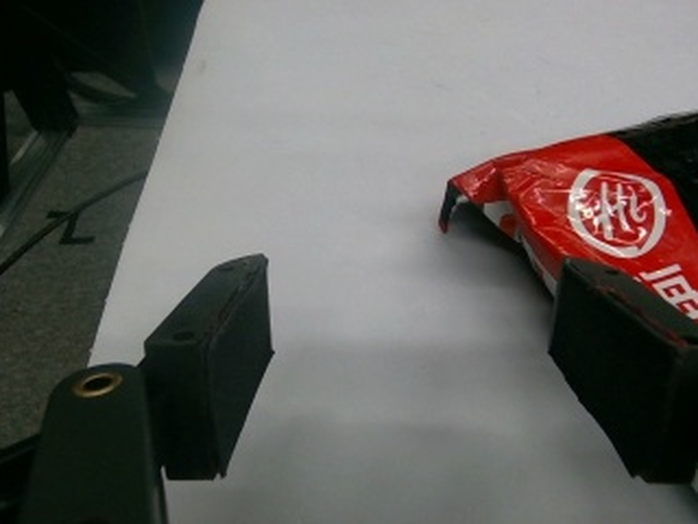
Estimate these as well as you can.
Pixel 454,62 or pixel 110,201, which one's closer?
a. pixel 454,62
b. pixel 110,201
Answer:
a. pixel 454,62
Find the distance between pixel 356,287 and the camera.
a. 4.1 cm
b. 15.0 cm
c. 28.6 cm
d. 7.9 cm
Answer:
b. 15.0 cm
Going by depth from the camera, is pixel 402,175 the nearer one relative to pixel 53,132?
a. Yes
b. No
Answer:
a. Yes
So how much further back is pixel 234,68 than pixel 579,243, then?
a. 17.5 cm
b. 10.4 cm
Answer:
b. 10.4 cm
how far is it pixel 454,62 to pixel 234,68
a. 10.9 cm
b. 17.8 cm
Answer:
a. 10.9 cm
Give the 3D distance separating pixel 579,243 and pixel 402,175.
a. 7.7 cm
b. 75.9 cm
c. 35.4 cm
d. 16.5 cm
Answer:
a. 7.7 cm
